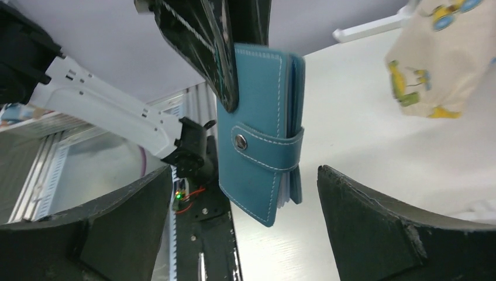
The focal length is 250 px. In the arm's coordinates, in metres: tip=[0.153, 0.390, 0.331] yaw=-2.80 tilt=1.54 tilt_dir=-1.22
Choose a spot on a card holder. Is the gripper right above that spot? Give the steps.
Card holder: at (261, 130)
Spot straight below the gripper: (248, 177)
Offset right in the picture: about 0.014 m
Offset up in the picture: about 0.013 m
Picture right, in the arm's axes = (cos(yaw), sin(yaw)) = (cos(-2.80), sin(-2.80)) = (-0.942, -0.335)
Picture up, in the arm's axes = (-sin(yaw), cos(yaw)) = (0.335, -0.942)
Move = offset right * picture right + offset up * picture up = 0.014 * (-0.942, -0.335) + 0.013 * (0.335, -0.942) = (-0.009, -0.017) m
New position = tip + move = (0.153, 0.390) + (-0.009, -0.017) = (0.144, 0.373) m
Distance to move = sqrt((-0.009)^2 + (-0.017)^2) = 0.019 m
Lined up (within 0.02 m)? 0.019 < 0.02, so yes
